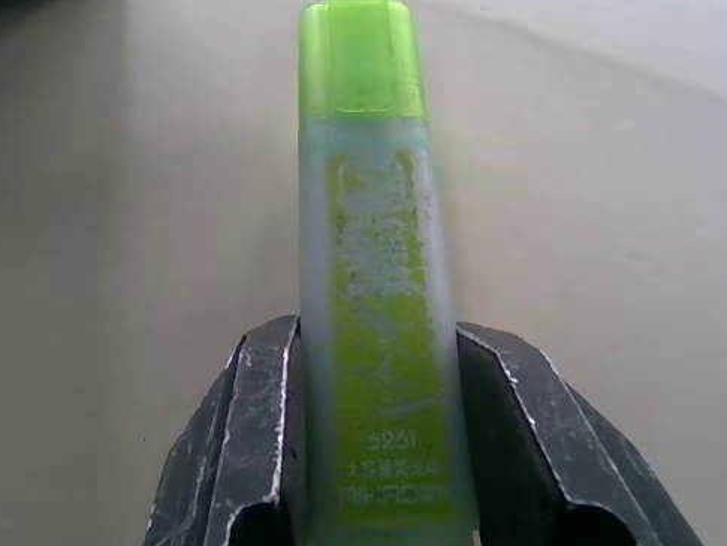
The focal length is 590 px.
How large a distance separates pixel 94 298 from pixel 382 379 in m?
0.066

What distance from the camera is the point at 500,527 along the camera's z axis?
7.2 centimetres

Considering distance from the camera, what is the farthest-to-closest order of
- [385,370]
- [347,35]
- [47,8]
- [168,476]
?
[47,8] > [347,35] > [385,370] > [168,476]

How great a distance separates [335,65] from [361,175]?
0.081ft

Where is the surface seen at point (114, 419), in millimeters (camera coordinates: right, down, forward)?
(-44, 26, 101)

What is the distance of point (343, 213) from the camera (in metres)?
0.096

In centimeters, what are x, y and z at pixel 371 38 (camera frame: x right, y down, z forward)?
(0.1, -4.4, 11.1)

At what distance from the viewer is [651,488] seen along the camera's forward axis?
62mm

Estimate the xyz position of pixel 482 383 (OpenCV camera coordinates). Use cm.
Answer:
(1.6, 1.5, 8.1)

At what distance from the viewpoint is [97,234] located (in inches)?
4.89

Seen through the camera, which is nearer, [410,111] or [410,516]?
[410,516]

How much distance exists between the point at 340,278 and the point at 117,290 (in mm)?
54

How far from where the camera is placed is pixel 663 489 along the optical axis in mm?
62

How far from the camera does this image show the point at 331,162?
0.328ft

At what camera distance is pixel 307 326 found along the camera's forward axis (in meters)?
0.088

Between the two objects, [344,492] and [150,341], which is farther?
[150,341]

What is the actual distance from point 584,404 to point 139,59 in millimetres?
141

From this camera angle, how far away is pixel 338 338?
86mm

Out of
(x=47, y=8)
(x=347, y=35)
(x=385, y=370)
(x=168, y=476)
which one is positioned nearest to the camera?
(x=168, y=476)

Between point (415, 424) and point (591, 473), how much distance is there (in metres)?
0.025

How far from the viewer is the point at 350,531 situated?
77mm
